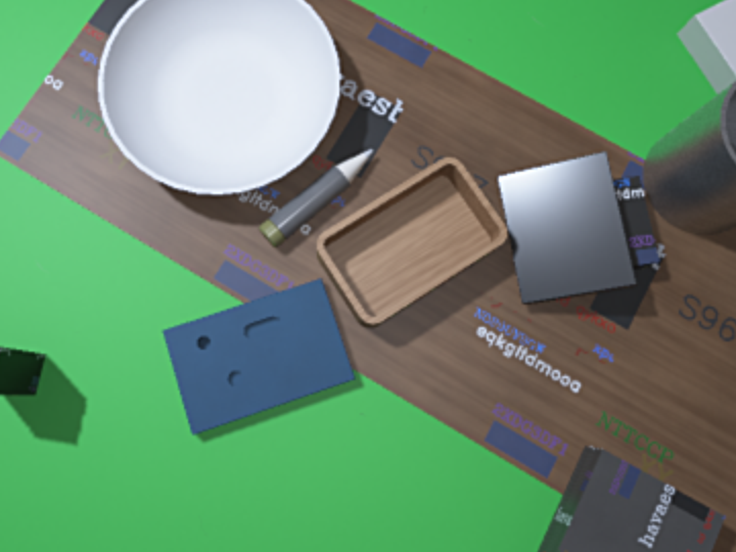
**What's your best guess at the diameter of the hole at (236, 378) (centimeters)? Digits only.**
1

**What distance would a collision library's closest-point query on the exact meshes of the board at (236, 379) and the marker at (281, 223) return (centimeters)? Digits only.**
3

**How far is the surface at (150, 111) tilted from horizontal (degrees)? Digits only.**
34

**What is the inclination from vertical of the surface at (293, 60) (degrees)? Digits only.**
55

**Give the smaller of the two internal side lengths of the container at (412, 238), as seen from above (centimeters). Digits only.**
6

